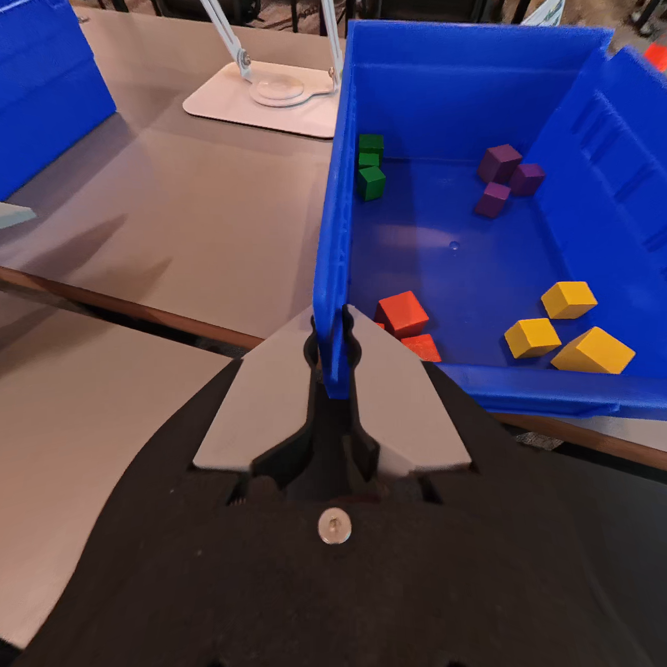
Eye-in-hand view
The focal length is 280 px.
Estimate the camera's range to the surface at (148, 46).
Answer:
Roughly 46.2 centimetres
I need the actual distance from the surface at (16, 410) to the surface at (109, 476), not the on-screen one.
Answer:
Roughly 8.2 centimetres
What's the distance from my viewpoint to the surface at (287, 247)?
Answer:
Roughly 25.0 centimetres
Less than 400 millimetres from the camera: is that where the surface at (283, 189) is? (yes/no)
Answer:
Yes
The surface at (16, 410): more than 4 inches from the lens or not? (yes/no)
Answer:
Yes
